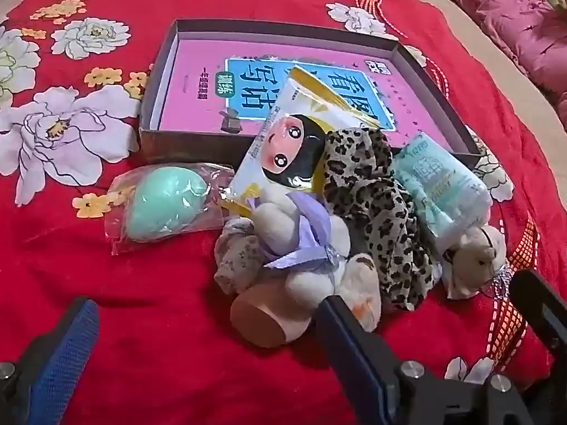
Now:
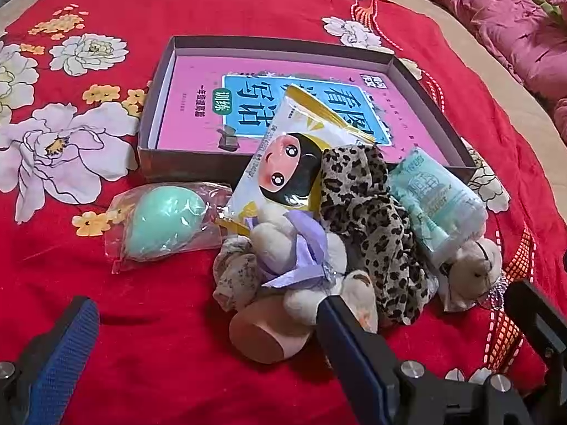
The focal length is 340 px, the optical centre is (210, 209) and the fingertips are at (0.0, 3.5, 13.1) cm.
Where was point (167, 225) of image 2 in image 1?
[169, 206]
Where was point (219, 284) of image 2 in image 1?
[220, 266]
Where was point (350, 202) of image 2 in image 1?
[354, 184]
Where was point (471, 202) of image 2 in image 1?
[475, 187]
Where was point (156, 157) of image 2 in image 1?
[157, 139]
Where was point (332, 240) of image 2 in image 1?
[335, 223]
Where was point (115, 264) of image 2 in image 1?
[115, 245]
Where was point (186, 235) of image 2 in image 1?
[188, 216]
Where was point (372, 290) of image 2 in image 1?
[376, 274]
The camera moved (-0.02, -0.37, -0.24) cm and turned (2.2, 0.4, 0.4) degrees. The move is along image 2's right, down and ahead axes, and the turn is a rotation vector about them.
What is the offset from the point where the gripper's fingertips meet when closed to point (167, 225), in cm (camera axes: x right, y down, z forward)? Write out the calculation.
Match in image 1: (169, 206)
Lens distortion: small
Corrected for the turn = (169, 206) rotated by (-2.2, -0.4, -0.4) degrees = (167, 219)
Disparity in y = 219 - 225 = -6 px, too small to triangulate
Depth by eye ≈ 20.4 cm
Right of the camera = (x - centre x) · depth / focal length = (167 - 210) · 20.4 / 340 = -2.6 cm
Down from the camera = (y - centre y) · depth / focal length = (225 - 209) · 20.4 / 340 = 1.0 cm
Offset = (right, down, depth) - fingertips = (-2.6, 1.0, 20.4) - (0.0, 3.5, 13.1) = (-2.6, -2.5, 7.3) cm
Between the fingers? no
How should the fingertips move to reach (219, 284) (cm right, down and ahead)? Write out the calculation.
Match in image 1: (220, 266)
Lens distortion: small
Corrected for the turn = (220, 266) rotated by (-2.2, -0.4, -0.4) degrees = (218, 279)
Disparity in y = 279 - 284 = -5 px, too small to triangulate
Depth by eye ≈ 20.0 cm
Right of the camera = (x - centre x) · depth / focal length = (219 - 210) · 20.0 / 340 = 0.5 cm
Down from the camera = (y - centre y) · depth / focal length = (284 - 209) · 20.0 / 340 = 4.4 cm
Offset = (right, down, depth) - fingertips = (0.5, 4.4, 20.0) - (0.0, 3.5, 13.1) = (0.5, 0.9, 6.9) cm
Between the fingers? no
